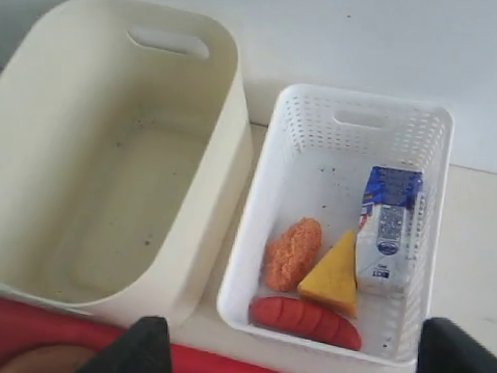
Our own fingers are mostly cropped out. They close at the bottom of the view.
1. how far forward along the gripper's pointing direction is the yellow cheese-like block at (x=330, y=284) relative to the finger tips
Give it in m. Return JSON.
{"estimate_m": 0.272}
2. how far forward along the gripper's pointing direction is the white lattice basket at (x=328, y=135) relative to the finger tips
Give it in m. Return JSON.
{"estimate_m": 0.379}
3. How far does the yellow cheese-like block at (x=330, y=284) sit to either side of the jaws (m)? Return JSON. Positive means left.
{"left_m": -0.033}
4. Compute the lateral displacement of the white lattice basket at (x=328, y=135) from the center of the fingertips. Give it in m. Return JSON. Positive means left.
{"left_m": -0.037}
